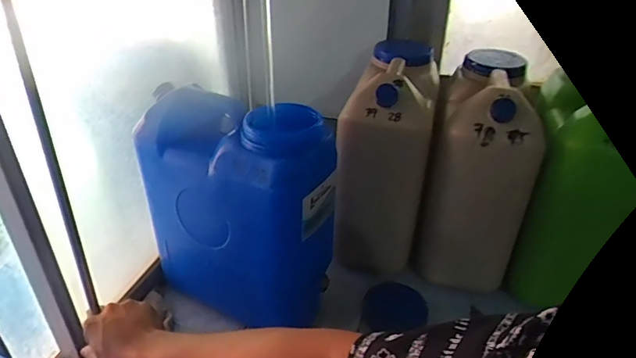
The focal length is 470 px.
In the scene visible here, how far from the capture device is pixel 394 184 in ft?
2.874

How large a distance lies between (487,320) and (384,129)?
18.85 inches

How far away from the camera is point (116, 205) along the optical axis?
798 millimetres

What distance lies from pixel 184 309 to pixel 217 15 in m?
0.625

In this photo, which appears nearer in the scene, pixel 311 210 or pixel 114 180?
pixel 311 210

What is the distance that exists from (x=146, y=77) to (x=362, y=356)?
60.8 centimetres

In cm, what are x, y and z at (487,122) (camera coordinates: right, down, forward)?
(26.9, -9.0, 74.5)

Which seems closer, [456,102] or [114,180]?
[114,180]

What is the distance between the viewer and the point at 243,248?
0.724 meters

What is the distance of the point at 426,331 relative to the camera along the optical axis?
0.375 metres

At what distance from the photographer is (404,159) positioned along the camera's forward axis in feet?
2.749

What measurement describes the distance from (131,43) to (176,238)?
0.330 m

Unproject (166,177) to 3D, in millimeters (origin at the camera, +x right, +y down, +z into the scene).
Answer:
(-245, -2, 754)

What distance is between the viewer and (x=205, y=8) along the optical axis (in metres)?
0.996

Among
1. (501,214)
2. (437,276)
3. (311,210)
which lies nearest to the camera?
(311,210)

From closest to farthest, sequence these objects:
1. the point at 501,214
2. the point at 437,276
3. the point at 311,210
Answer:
the point at 311,210 < the point at 501,214 < the point at 437,276

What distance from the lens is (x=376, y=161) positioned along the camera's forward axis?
2.793 ft

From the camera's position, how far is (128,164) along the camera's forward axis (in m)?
0.800

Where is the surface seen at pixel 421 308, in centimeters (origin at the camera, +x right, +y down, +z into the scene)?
(19.5, 24.3, 88.0)

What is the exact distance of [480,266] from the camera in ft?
3.036

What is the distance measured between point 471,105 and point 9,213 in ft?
2.248

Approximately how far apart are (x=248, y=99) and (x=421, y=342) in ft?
2.685

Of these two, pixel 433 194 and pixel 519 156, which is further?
pixel 433 194
